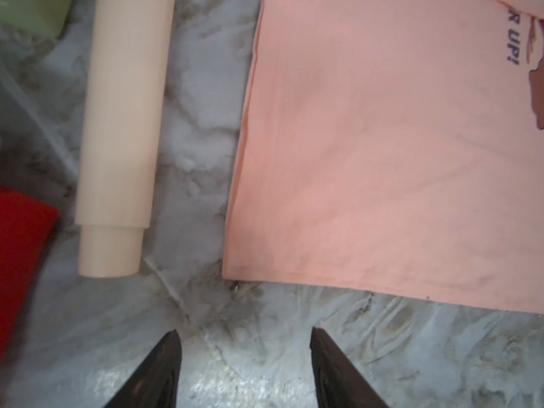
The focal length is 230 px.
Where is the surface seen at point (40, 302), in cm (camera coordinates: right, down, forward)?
(-11.2, 4.5, 9.7)

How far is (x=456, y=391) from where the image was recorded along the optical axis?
173 millimetres

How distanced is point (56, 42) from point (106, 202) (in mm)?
94

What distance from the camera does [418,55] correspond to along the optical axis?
197 mm

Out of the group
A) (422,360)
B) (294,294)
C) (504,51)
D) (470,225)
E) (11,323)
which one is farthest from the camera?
(504,51)

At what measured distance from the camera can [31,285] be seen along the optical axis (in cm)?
9.7

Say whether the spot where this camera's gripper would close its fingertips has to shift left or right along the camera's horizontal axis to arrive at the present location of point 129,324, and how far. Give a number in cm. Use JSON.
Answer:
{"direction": "left", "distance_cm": 6.3}

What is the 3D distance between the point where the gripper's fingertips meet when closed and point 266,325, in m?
0.044

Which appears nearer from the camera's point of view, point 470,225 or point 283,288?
point 283,288

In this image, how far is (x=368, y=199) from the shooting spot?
16.6cm

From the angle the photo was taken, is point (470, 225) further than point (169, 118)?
Yes

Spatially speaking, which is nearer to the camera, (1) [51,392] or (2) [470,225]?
(1) [51,392]

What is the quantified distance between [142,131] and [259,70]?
88mm

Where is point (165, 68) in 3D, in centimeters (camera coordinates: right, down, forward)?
(-5.4, -6.3, 11.2)

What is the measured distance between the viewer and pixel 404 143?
0.182 meters

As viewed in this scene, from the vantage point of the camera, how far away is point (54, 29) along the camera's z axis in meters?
0.106

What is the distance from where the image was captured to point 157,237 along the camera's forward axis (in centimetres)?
11.9

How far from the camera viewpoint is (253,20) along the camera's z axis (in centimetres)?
15.4

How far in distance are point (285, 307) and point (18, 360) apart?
135 millimetres

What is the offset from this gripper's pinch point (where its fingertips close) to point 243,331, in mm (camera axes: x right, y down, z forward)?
(-5, 14, 37)

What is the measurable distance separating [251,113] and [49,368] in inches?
6.48

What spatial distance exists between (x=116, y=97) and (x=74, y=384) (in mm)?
128

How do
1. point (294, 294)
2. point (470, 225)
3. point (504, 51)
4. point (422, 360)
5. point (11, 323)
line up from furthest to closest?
1. point (504, 51)
2. point (470, 225)
3. point (422, 360)
4. point (294, 294)
5. point (11, 323)

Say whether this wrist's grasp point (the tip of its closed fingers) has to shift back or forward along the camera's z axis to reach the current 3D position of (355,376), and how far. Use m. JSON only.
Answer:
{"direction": "back", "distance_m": 0.023}

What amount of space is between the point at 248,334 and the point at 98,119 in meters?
0.125

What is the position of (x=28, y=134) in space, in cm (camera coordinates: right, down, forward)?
(-12.2, -3.2, 10.2)

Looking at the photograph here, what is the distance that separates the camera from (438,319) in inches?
6.87
